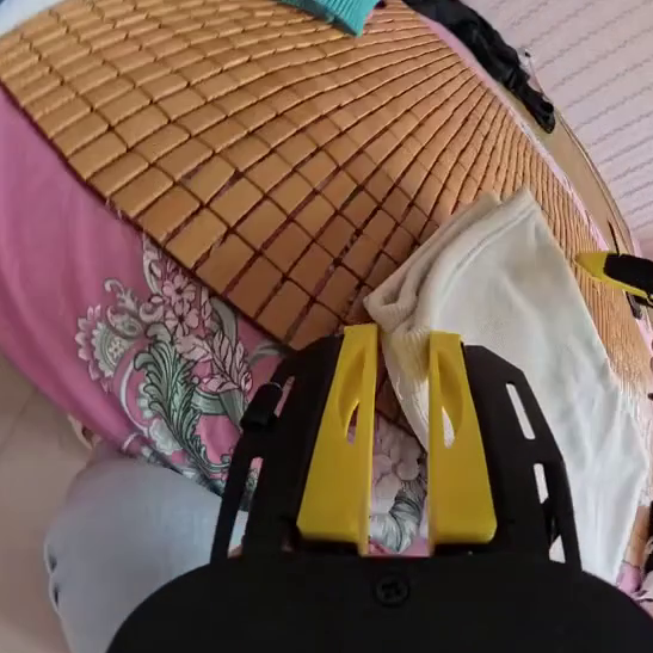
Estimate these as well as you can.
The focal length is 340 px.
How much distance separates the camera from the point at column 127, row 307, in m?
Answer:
0.201 m, roughly.
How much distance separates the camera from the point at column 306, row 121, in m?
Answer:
0.315 m, roughly.
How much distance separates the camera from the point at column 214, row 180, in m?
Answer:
0.250 m, roughly.
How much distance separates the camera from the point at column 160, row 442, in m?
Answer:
0.202 m, roughly.
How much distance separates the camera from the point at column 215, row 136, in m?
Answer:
0.261 m, roughly.
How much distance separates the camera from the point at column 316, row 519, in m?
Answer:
0.064 m, roughly.
